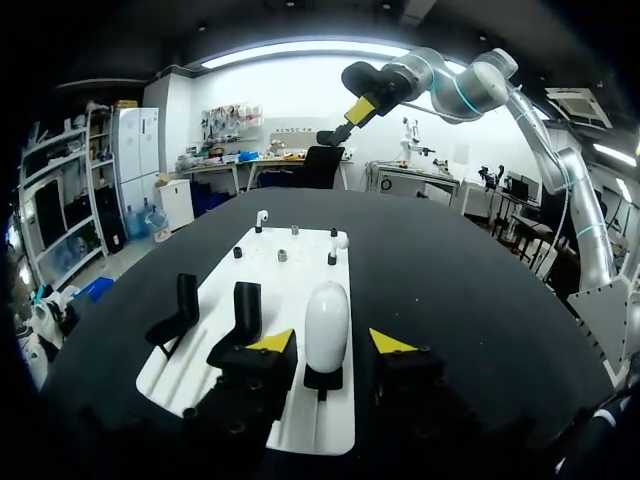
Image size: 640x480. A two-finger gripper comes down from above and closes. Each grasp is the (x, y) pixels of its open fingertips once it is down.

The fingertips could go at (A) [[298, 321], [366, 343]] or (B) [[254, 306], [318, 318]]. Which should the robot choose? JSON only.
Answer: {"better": "A", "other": "finger_hits_object"}

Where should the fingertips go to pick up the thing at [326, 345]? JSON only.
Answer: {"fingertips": [[286, 342], [364, 347]]}

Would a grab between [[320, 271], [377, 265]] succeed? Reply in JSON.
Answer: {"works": false, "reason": "misses"}

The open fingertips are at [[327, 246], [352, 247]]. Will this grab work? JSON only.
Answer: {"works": true}

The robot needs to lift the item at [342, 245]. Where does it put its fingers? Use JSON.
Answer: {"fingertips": [[323, 251], [353, 254]]}

